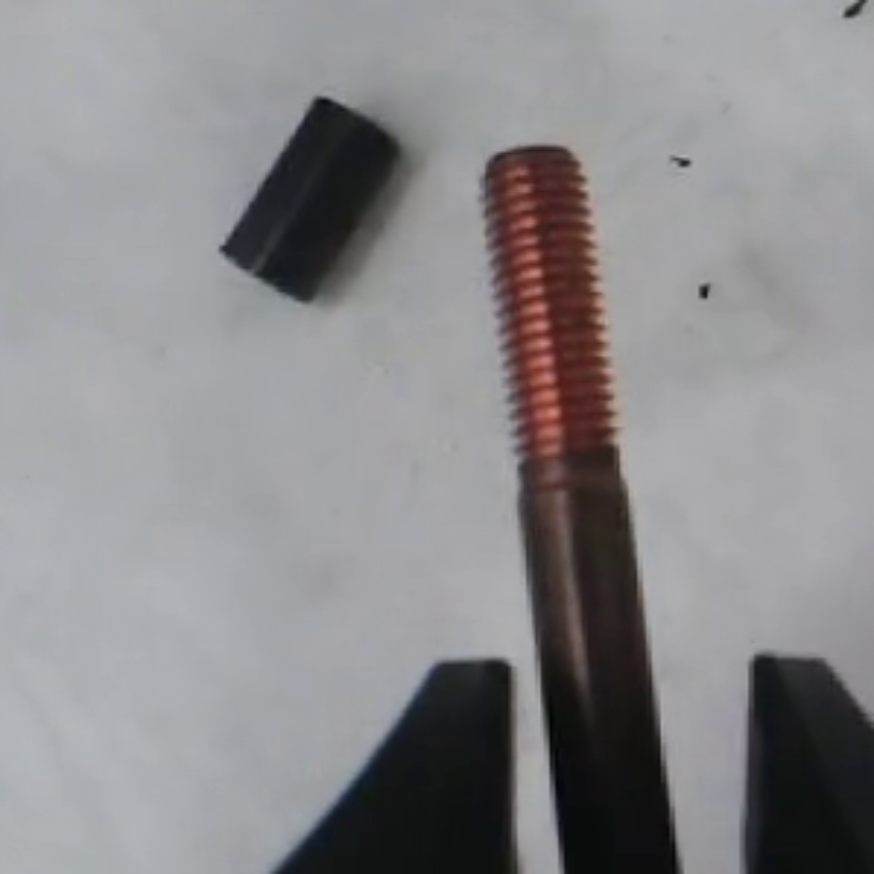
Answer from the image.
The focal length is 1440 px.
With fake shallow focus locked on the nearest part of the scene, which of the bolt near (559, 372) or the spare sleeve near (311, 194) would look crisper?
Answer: the bolt
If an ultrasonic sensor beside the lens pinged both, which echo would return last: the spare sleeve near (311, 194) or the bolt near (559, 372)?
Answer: the spare sleeve
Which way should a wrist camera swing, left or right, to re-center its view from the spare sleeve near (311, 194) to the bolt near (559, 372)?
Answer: right
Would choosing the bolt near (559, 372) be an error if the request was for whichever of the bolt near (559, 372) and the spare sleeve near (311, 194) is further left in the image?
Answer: yes
